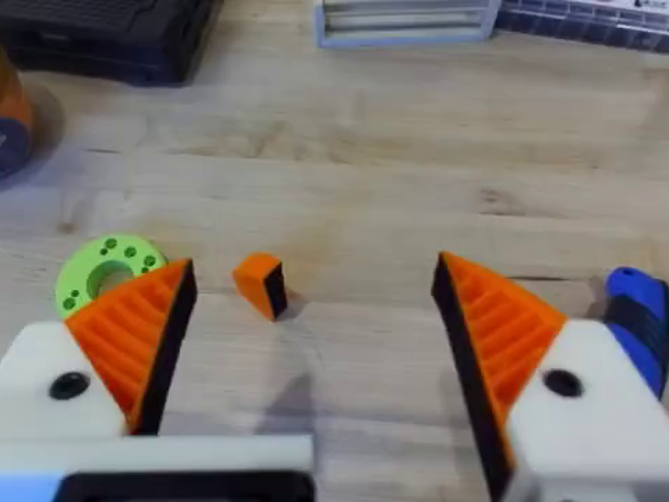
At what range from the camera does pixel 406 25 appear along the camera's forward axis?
0.529 metres

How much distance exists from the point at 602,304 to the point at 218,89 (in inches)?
15.84

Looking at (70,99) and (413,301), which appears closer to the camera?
(413,301)

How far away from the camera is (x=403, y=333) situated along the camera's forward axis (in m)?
0.408

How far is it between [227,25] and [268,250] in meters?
0.276

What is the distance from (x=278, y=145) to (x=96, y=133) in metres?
0.179

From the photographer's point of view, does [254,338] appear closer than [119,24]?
Yes

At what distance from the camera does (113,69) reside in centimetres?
49.5

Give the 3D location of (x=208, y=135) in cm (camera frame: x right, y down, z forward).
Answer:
(-12.2, -11.1, 48.5)

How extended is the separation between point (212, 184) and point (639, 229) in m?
0.376

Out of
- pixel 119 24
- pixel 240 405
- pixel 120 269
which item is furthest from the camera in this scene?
pixel 119 24

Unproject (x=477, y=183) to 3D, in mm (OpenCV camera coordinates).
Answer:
(129, -61, 468)

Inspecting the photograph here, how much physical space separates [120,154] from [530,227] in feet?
1.249

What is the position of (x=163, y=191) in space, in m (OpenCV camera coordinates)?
(-0.156, -0.054, 0.458)

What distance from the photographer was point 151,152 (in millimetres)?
476

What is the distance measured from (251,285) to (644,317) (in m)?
0.285

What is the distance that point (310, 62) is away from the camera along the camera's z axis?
0.527 m

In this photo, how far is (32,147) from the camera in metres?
0.476

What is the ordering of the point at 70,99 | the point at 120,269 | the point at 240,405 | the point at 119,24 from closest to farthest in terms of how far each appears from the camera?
the point at 240,405 → the point at 120,269 → the point at 119,24 → the point at 70,99

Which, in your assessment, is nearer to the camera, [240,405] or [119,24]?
[240,405]

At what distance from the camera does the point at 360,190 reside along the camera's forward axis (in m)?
0.463

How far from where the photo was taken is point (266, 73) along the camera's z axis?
0.520 m

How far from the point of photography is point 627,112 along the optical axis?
0.505m
